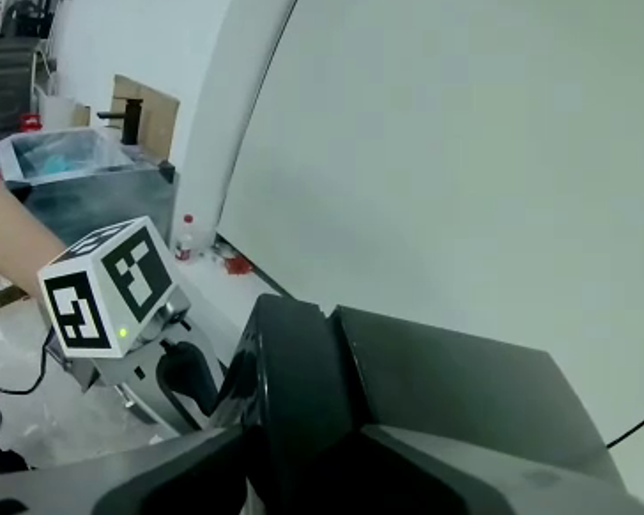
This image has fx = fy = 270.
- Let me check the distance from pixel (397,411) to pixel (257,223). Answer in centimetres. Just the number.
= 98.8
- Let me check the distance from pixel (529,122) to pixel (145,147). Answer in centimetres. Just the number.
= 120.6
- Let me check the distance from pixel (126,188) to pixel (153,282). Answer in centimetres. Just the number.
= 75.5
